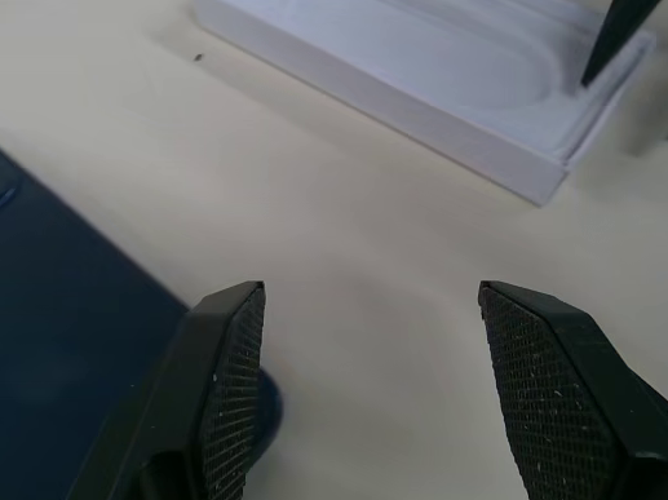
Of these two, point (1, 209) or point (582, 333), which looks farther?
point (1, 209)

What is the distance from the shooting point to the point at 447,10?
23.9 centimetres

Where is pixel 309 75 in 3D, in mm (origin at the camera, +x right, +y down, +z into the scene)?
(-10, -74, 216)

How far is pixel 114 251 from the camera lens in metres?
0.160

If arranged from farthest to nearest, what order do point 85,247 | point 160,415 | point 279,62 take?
point 279,62 → point 85,247 → point 160,415

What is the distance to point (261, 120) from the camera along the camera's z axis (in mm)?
206

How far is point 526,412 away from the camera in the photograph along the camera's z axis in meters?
0.082

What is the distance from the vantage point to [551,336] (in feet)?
0.238

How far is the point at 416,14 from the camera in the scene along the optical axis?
0.783ft

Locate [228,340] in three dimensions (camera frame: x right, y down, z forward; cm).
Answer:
(-1.5, 1.3, 7.3)

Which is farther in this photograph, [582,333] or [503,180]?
[503,180]

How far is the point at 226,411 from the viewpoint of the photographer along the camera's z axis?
6.9 centimetres

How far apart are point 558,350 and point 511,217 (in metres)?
0.116

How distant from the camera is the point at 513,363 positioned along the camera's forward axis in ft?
0.292

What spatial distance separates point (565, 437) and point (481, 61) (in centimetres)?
18.9

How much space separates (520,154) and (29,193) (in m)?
0.171

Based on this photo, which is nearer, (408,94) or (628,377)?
(628,377)

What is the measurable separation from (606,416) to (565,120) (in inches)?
6.46

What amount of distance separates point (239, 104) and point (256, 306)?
0.454 feet

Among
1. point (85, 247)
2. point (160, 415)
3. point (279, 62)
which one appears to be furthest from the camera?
point (279, 62)

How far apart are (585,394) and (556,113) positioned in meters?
0.164

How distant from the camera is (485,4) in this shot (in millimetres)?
236

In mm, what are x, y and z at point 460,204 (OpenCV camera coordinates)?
(45, -16, 183)
